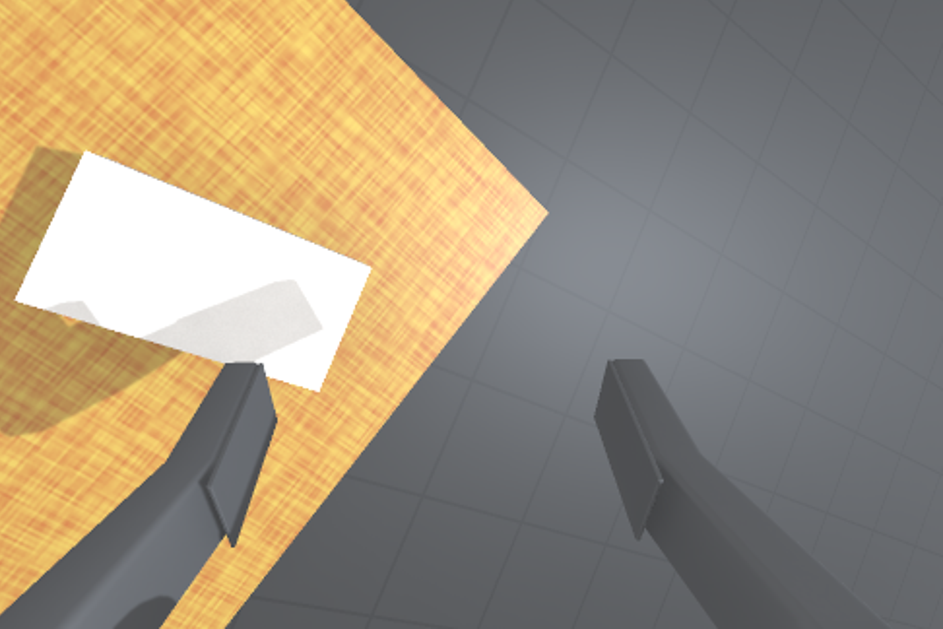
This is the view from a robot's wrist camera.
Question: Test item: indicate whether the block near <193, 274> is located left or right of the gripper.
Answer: left

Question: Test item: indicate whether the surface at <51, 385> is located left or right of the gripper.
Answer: left

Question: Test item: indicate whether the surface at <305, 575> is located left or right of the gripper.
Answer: left

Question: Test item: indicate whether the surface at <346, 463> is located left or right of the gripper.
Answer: left

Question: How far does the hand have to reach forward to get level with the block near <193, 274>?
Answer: 54 millimeters

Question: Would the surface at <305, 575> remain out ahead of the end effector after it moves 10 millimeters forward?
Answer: yes

